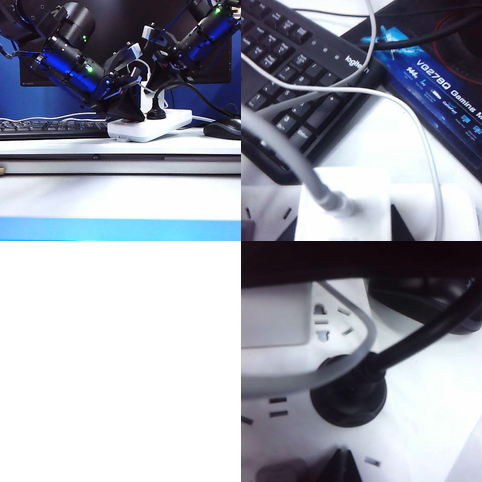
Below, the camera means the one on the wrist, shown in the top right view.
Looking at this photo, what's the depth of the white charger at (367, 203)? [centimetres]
I'd say 7.7 cm.
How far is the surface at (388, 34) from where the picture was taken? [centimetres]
Its depth is about 27.4 cm.
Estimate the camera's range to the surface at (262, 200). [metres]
It's about 0.154 m away.
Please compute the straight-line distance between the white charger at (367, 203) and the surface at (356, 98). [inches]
The distance is about 6.0 in.
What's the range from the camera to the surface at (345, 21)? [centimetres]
I'd estimate 30.1 cm.
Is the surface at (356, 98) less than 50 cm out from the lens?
yes
